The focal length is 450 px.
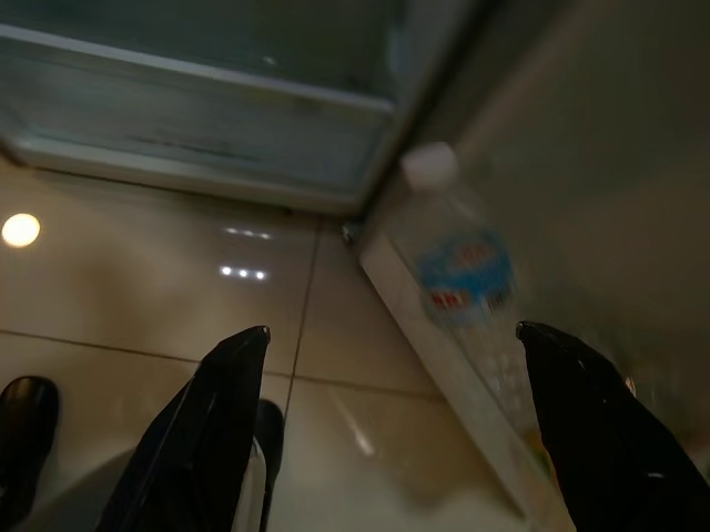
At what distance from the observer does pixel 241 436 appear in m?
0.092

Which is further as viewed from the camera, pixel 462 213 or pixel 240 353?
pixel 462 213

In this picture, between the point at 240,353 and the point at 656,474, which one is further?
the point at 240,353

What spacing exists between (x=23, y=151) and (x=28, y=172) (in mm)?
89

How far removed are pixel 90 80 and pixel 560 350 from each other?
53.4 centimetres

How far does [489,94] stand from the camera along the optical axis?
0.953 ft

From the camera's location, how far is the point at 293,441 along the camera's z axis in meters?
0.644

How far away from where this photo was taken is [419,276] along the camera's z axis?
288 millimetres

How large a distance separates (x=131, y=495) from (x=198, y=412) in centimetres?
1.6

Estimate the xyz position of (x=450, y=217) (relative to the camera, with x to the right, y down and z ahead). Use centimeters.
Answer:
(6.2, -2.5, 29.0)

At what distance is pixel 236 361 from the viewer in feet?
0.296

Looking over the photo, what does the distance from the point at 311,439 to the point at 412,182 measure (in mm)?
498

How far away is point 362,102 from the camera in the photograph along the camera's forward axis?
0.465 meters

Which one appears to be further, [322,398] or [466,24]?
[322,398]

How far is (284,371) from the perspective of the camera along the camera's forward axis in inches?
26.41

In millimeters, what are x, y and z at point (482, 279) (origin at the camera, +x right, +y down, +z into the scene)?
(76, 14, 267)

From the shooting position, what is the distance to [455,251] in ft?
0.905

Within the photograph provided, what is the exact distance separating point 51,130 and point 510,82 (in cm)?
59.2

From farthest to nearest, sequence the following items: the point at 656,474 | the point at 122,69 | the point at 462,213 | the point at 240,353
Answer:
the point at 122,69 > the point at 462,213 > the point at 240,353 > the point at 656,474

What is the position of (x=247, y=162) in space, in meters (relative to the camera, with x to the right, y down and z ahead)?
(-0.149, -0.131, 0.622)

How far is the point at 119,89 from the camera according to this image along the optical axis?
47.8cm

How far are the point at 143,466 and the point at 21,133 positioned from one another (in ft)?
2.284

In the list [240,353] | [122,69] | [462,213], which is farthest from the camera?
[122,69]
